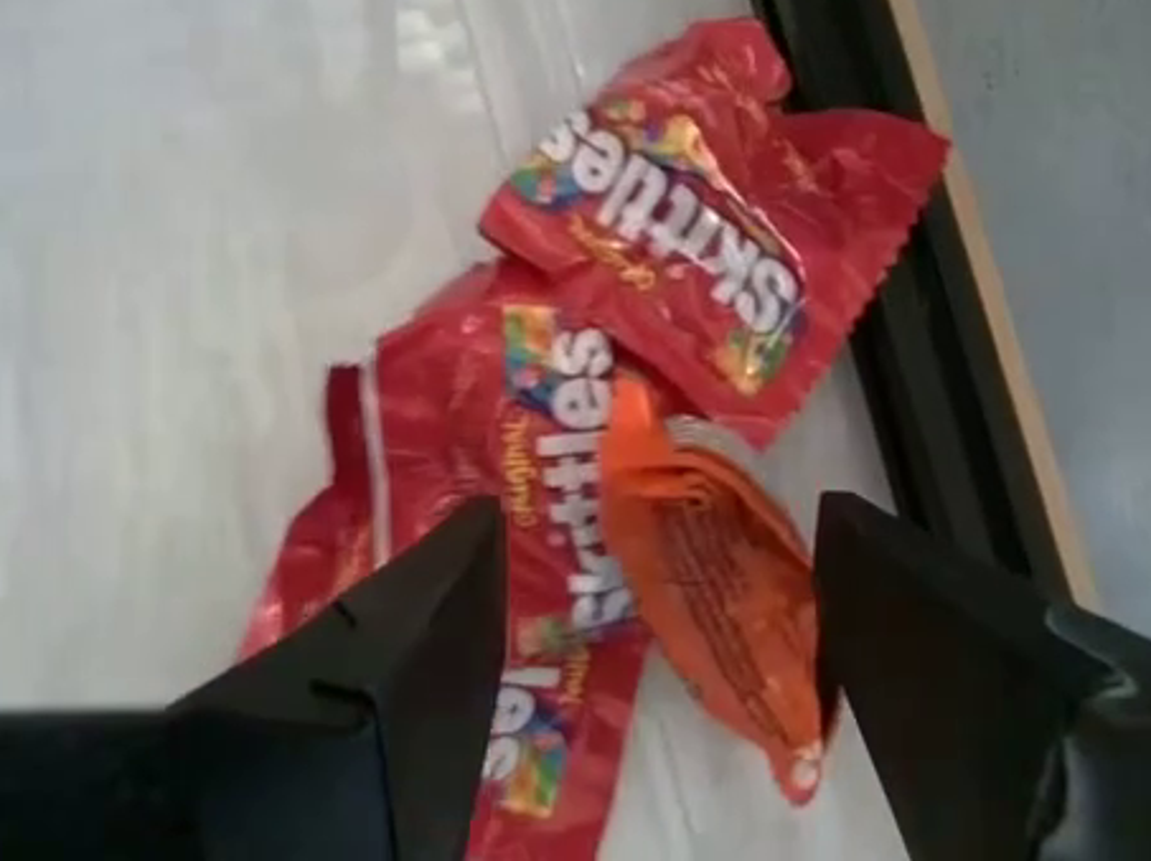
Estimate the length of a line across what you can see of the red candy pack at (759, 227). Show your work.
Actual span ≈ 6.3 cm
Edges: (594, 102), (863, 306)
Apparent span = √((863 - 594)² + (306 - 102)²) = 338 px
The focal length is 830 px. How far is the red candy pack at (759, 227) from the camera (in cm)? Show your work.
Depth = focal length · actual span / apparent span = 830 · 6.3 / 338 = 15.5 cm
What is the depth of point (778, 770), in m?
0.135
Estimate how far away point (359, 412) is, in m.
0.147
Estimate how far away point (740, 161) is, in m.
0.150
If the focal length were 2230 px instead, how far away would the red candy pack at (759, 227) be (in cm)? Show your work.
Depth = focal length · actual span / apparent span = 2230 · 6.3 / 338 = 41.6 cm
